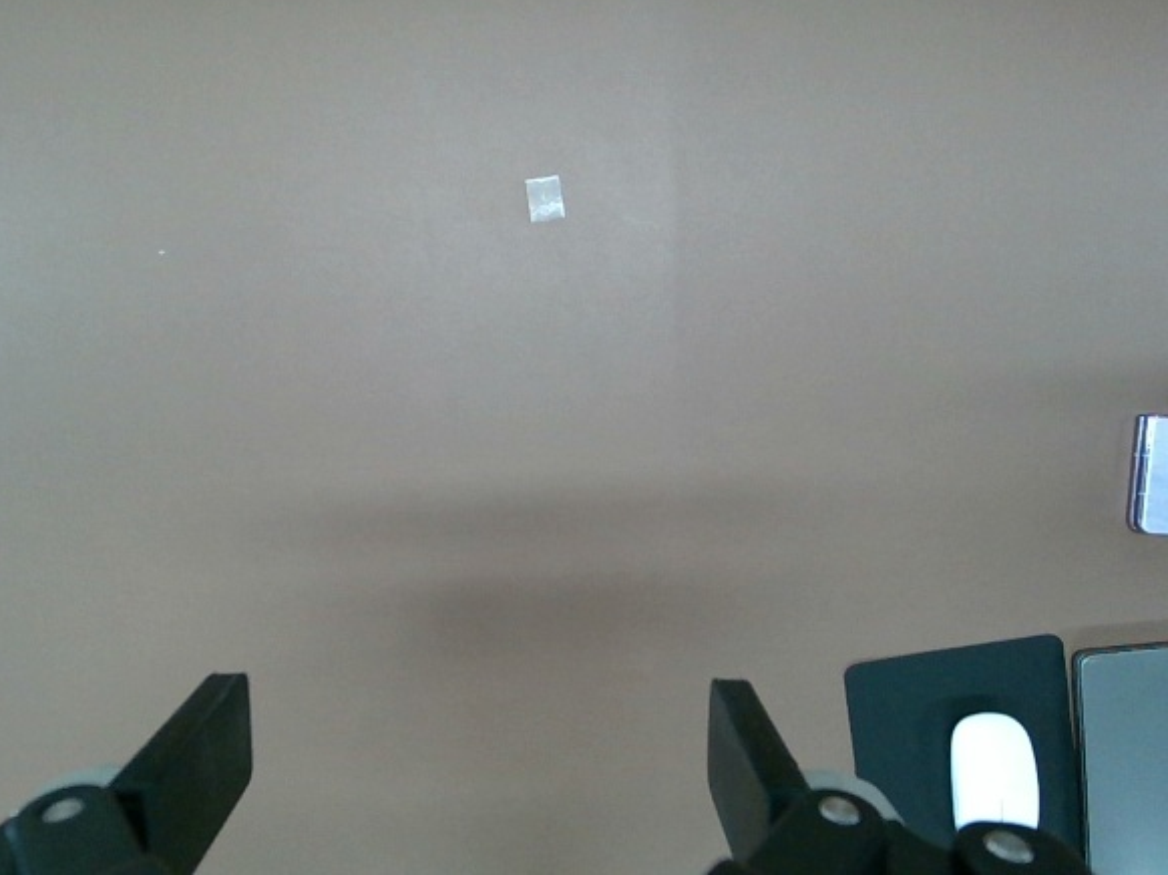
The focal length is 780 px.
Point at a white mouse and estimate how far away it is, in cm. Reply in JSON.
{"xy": [992, 753], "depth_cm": 56.1}
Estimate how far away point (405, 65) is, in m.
0.542
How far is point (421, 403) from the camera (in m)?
0.565
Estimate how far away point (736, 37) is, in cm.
53.4
